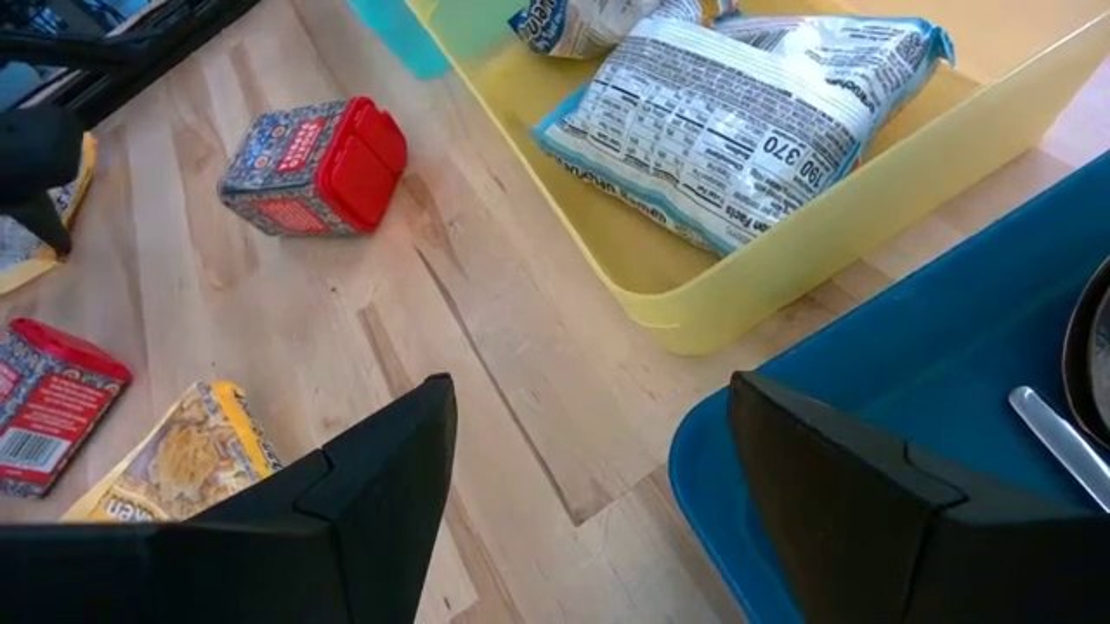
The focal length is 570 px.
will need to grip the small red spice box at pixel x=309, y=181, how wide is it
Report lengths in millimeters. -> 96 millimeters
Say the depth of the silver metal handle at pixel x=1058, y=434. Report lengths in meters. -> 0.159 meters
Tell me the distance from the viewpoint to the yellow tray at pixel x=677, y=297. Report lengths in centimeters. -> 15.9 centimeters
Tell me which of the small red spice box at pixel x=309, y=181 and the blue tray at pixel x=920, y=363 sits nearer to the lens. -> the blue tray
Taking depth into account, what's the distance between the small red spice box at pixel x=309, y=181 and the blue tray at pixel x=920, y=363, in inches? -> 10.7 inches
